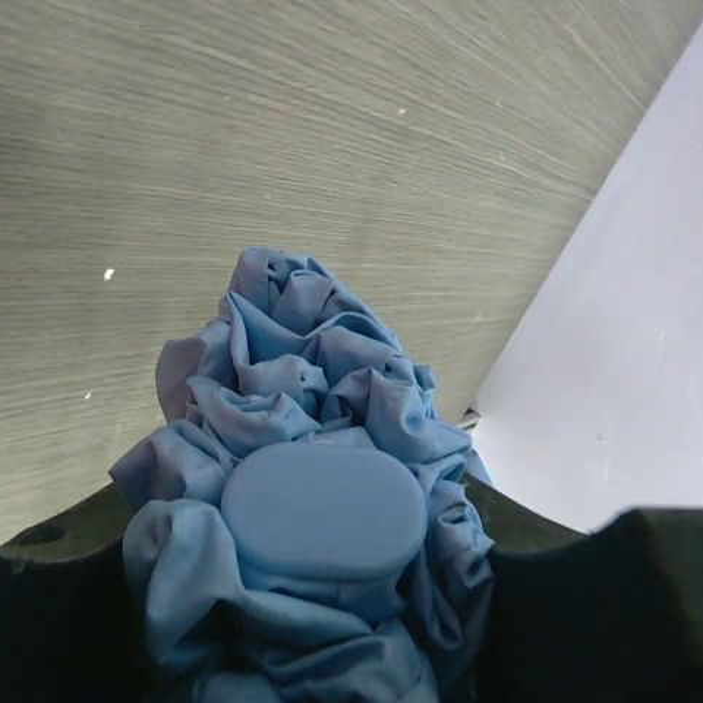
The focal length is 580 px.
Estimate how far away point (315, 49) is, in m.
0.24
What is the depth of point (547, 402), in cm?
66.7
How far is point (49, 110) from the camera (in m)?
0.18
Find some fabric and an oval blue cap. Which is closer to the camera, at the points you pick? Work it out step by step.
Fabric: at (296, 362), depth ≈ 10.0 cm
Oval blue cap: at (312, 511), depth ≈ 7.7 cm
Depths: 7.7 < 10.0
Closer: oval blue cap
